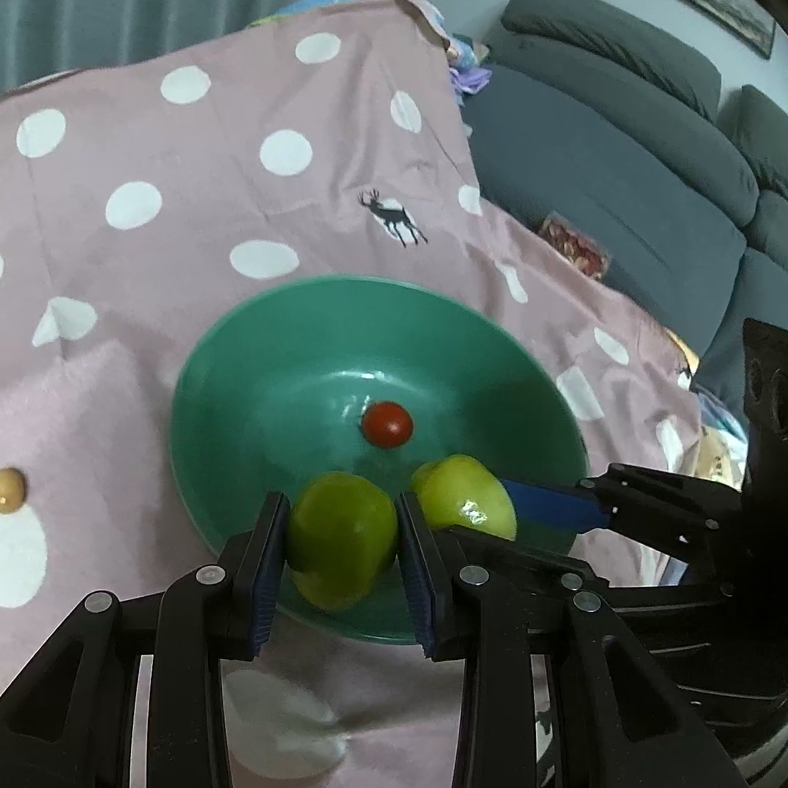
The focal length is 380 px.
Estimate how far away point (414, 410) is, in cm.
26.8
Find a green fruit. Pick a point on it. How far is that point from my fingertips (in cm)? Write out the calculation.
Where the fingertips would meet: at (341, 502), depth ≈ 13.1 cm
Green fruit: at (344, 521), depth ≈ 9.7 cm
Ahead = object depth − fingertip depth = 9.7 − 13.1 = -3.4 cm
Right of the fingertips ≈ 0.1 cm
Down from the fingertips ≈ -0.4 cm
Total distance = √(ahead² + right² + down²) = √((-3.4)² + 0.1² + (-0.4)²) = 3.4 cm
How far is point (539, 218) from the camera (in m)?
0.502
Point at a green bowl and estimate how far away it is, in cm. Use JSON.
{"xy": [274, 389], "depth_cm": 24.4}
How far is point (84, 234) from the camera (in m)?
0.324
